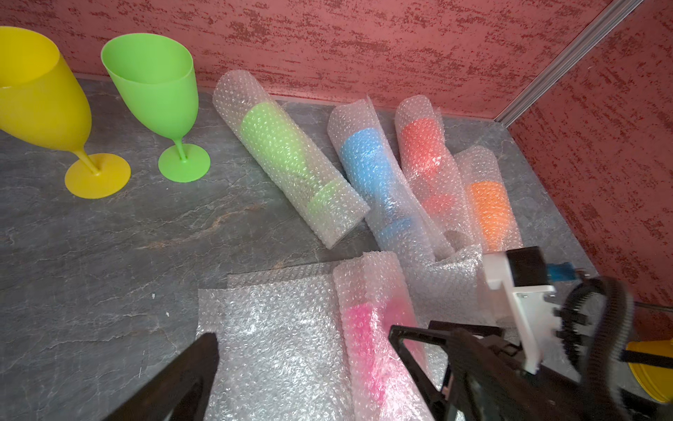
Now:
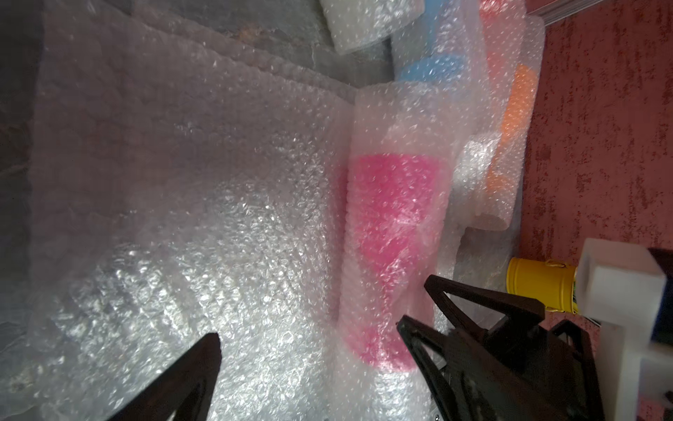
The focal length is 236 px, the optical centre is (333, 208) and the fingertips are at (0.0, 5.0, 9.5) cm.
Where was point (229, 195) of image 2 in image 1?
[277, 363]
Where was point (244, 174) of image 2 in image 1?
[284, 346]
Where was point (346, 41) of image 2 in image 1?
[329, 245]
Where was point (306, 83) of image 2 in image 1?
[312, 276]
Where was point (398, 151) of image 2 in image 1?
[364, 304]
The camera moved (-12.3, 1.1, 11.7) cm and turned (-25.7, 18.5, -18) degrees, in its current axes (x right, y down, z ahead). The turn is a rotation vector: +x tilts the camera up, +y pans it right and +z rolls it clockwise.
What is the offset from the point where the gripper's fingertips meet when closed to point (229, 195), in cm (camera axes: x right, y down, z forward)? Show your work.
Same point in image 1: (277, 363)
Lens distortion: small
Corrected for the turn = (277, 363) rotated by (25.7, -18.5, 18) degrees = (172, 218)
Shift in x = 172 − 229 = -57 px
Pixels from centre = 172 − 333 = -161 px
Depth = (focal length × move right − pixels from centre × move ahead) / shift = (236 × (-12.3) − (-161) × 11.7) / (-57) = (-2902.8 − (-1883.7)) / (-57) = -1019.1 / (-57) = 17.9 cm
Right of the camera = (x − centre x) × depth / focal length = (229 − 333) × 17.9 / 236 = -7.9 cm
Down from the camera = (y − centre y) × depth / focal length = (195 − 208) × 17.9 / 236 = -1.0 cm
From the fingertips = (right, down, depth) − fingertips = (-7.9, -1.0, 17.9) − (0.0, 5.0, 9.5) = (-7.9, -6.0, 8.4) cm
Between the fingers? no
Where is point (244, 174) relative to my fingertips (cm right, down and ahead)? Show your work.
Same point in image 1: (284, 346)
Lens distortion: small
Corrected for the turn = (284, 346) rotated by (25.7, -18.5, 18) degrees = (182, 205)
Shift in x = 182 − 244 = -62 px
Pixels from centre = 182 − 333 = -151 px
Depth = (focal length × move right − pixels from centre × move ahead) / shift = (236 × (-12.3) − (-151) × 11.7) / (-62) = (-2902.8 − (-1766.7)) / (-62) = -1136.1 / (-62) = 18.3 cm
Right of the camera = (x − centre x) × depth / focal length = (244 − 333) × 18.3 / 236 = -6.9 cm
Down from the camera = (y − centre y) × depth / focal length = (174 − 208) × 18.3 / 236 = -2.6 cm
From the fingertips = (right, down, depth) − fingertips = (-6.9, -2.6, 18.3) − (0.0, 5.0, 9.5) = (-6.9, -7.6, 8.8) cm
Between the fingers? no
